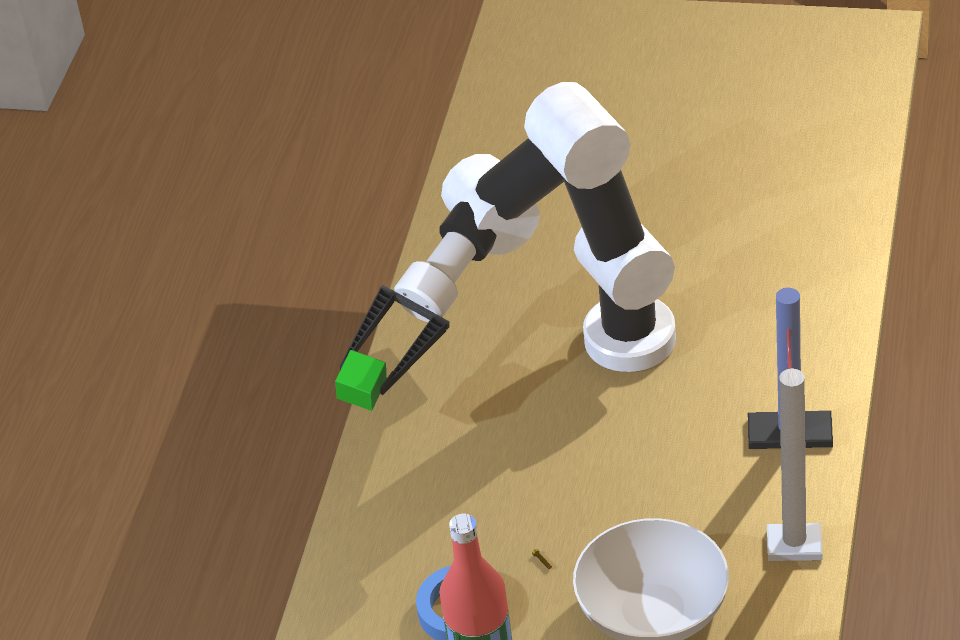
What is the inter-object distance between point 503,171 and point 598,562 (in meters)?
0.522

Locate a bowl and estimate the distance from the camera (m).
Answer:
[651,580], 3.221 m

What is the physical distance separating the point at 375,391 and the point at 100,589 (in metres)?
0.996

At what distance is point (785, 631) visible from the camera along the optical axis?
3.150 m

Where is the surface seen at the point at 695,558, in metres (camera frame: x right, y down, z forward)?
(0.265, 0.294, 3.208)

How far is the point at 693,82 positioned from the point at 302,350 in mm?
932

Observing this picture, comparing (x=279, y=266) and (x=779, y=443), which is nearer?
(x=779, y=443)

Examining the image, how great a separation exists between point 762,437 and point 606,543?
0.285 meters

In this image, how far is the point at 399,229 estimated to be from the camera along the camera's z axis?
15.358ft

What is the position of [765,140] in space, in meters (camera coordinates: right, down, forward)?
(0.418, -0.262, 3.811)

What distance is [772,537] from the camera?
324.0cm

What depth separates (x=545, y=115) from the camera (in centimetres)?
323.3

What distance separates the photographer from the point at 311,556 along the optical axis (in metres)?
3.309

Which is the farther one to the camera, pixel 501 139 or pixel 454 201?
pixel 501 139

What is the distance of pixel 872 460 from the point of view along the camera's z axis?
4172 mm

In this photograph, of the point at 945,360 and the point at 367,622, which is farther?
the point at 945,360

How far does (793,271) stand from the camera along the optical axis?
11.827ft

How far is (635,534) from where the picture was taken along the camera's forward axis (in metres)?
3.225

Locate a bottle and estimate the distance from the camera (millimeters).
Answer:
(472, 589), 2961 millimeters
